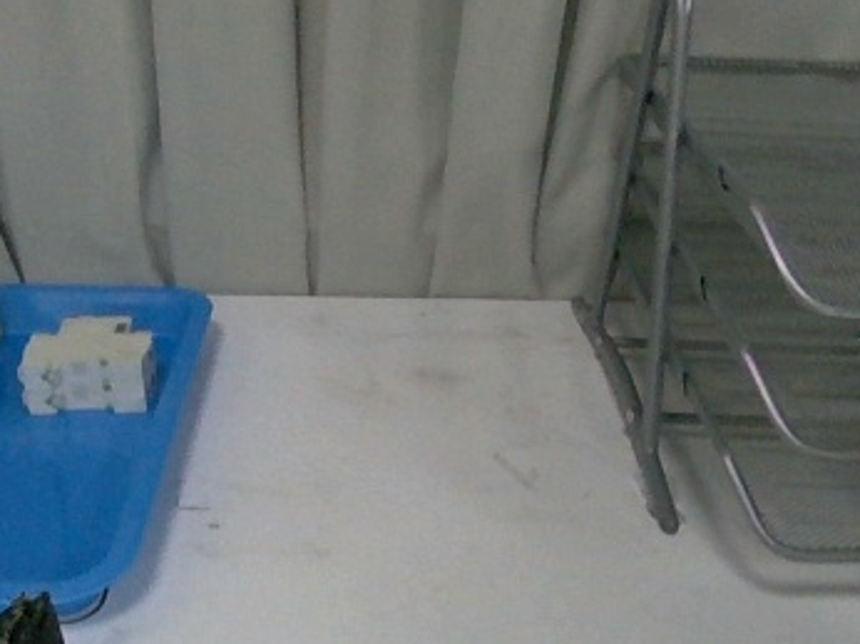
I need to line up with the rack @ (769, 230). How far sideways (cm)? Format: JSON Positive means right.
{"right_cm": 16.4}

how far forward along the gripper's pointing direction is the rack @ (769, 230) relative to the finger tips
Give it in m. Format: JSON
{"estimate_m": 0.317}

